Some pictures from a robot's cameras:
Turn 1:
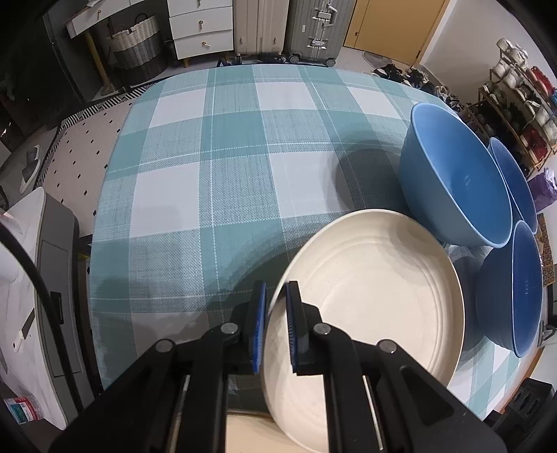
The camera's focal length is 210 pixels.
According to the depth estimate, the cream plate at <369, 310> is 16.1 cm from the camera.
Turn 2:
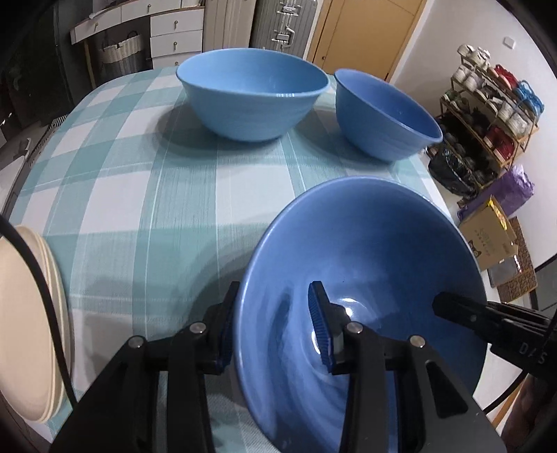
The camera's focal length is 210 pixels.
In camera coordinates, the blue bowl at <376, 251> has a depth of 15.2 cm.
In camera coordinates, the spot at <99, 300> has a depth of 12.3 cm.
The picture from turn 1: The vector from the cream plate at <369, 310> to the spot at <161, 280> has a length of 17.8 cm.
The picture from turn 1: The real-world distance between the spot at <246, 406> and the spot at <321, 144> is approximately 27.0 cm.
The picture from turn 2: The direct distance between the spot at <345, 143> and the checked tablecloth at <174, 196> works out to 22.9 cm.
